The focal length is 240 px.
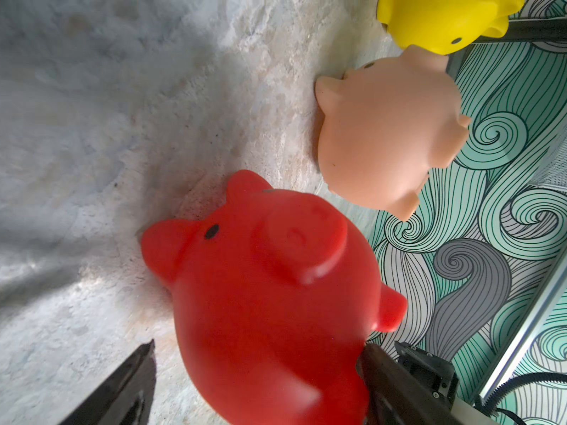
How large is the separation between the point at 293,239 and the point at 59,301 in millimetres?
97

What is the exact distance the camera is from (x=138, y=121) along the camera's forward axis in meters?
0.09

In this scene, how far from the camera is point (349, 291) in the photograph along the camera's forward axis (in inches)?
3.44

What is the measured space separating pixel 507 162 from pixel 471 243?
0.21m

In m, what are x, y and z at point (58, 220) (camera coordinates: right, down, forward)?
(-0.082, 0.003, 0.078)

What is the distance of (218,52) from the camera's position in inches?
4.54

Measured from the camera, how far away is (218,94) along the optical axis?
0.12 meters

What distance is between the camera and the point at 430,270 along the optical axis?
30.56 inches

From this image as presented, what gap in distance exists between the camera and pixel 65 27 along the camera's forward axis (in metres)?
0.07

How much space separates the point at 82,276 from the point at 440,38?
0.34 metres

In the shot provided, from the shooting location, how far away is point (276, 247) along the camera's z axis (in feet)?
0.27

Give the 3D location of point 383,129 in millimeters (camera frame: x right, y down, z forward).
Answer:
(71, -56, 183)

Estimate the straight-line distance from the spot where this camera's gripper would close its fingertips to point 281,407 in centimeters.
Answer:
2.1

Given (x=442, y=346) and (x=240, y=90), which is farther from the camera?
(x=442, y=346)

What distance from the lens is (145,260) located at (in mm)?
105

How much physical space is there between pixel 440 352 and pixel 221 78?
0.96 meters

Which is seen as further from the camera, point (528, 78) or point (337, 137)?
point (528, 78)

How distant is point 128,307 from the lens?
0.371 feet

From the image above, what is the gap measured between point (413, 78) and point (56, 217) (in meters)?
0.22

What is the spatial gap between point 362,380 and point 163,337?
117mm

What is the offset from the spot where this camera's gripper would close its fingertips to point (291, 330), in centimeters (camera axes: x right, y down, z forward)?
(1.3, -1.6, -1.5)

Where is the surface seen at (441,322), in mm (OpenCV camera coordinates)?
(471, 313, 776)

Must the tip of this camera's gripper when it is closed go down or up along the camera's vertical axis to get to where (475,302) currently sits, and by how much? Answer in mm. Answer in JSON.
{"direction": "down", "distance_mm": 188}

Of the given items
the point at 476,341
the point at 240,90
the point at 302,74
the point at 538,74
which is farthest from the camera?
the point at 476,341

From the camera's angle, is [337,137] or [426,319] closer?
[337,137]

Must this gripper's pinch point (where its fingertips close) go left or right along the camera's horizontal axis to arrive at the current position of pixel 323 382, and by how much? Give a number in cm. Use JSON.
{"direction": "right", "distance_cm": 2.4}

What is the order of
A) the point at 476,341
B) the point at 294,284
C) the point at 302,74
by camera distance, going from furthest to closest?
the point at 476,341 > the point at 302,74 > the point at 294,284
